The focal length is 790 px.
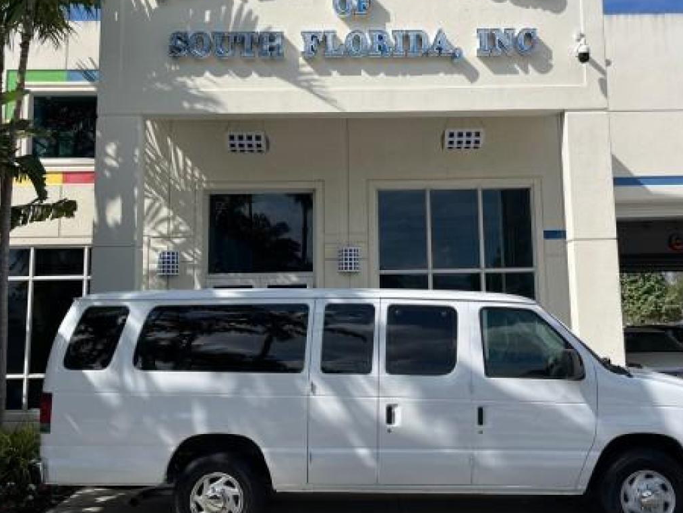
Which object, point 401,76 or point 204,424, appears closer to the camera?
point 204,424

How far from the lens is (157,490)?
7.06 m

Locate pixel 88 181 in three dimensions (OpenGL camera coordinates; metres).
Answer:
(-4.03, 1.20, -12.75)

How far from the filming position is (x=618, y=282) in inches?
409

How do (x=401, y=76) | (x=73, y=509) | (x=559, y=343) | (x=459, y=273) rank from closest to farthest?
(x=559, y=343) → (x=73, y=509) → (x=401, y=76) → (x=459, y=273)

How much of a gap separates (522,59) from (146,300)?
6.36m

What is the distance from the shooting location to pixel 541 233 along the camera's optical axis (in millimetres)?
12225

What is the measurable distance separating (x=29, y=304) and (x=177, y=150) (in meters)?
3.37

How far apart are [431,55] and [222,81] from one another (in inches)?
111

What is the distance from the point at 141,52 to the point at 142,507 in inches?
232

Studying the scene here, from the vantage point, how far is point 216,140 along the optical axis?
1240 cm

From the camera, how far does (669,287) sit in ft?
252

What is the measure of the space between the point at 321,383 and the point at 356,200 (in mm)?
6117

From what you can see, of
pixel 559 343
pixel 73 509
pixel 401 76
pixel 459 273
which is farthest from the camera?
pixel 459 273

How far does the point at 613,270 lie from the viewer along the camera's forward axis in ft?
34.0

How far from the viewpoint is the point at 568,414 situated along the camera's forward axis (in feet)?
21.0

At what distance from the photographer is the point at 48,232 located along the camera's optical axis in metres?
12.7

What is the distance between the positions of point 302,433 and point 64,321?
2236mm

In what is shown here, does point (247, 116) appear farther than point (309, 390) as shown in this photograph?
Yes

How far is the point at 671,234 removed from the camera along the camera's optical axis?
23378 millimetres

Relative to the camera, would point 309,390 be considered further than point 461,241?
No

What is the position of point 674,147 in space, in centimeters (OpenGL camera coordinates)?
(562, 183, -1306)

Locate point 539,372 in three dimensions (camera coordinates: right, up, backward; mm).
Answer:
(1631, -949, -6493)
